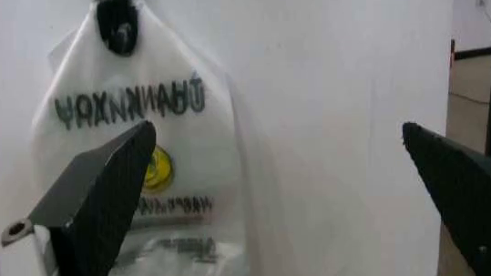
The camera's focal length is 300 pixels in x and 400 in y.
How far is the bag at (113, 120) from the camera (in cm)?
47.3
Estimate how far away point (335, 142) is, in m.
0.503
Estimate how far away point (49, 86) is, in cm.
46.3
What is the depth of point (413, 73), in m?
0.472
